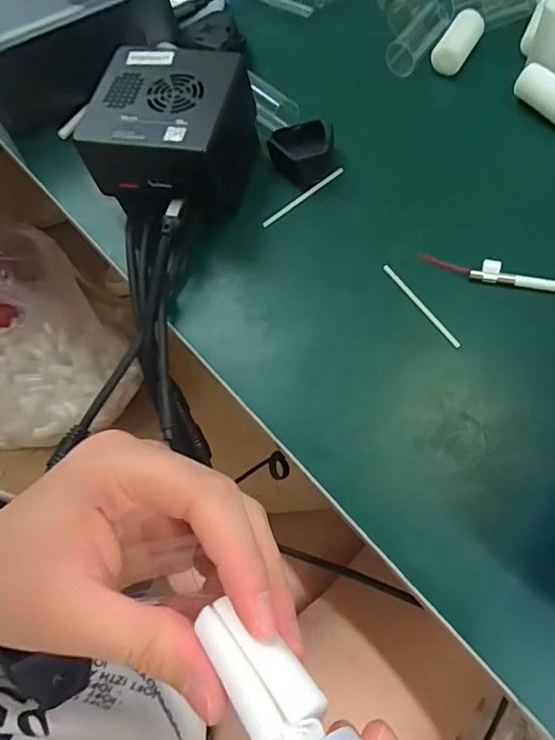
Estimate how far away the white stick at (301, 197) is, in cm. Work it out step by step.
Opposite edges: (262, 227), (343, 169)
Physical size ≈ 5.8 cm
Size in the image = sqrt((343 - 262)^2 + (227 - 169)^2) = 100 px
Focal length ≈ 500 px
Depth = focal length * physical size / size in the image = 500 * 5.8 / 100 = 29.0 cm
